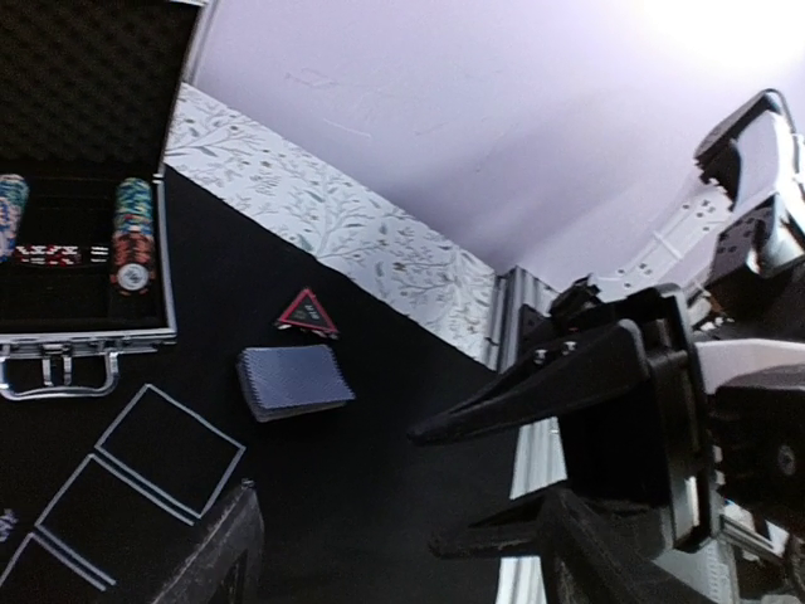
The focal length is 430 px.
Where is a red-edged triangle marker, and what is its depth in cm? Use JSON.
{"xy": [306, 313], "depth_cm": 42.7}
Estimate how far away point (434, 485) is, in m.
0.370
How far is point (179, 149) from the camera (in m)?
0.513
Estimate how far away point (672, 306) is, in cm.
13.2
